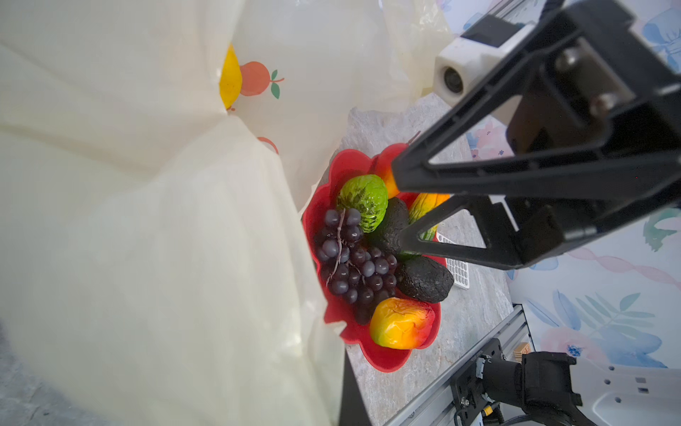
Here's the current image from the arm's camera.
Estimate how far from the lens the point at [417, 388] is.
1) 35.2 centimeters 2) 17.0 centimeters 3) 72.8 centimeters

1) 35.2 centimeters

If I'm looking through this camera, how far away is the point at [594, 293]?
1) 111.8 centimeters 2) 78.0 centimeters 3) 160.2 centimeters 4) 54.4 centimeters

4) 54.4 centimeters

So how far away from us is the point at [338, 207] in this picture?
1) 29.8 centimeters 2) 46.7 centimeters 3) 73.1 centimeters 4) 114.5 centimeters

1) 29.8 centimeters

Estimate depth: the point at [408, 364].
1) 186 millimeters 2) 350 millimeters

2) 350 millimeters

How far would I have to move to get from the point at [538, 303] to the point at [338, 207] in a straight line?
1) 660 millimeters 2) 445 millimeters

1) 660 millimeters

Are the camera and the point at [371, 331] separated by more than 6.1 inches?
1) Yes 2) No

1) Yes

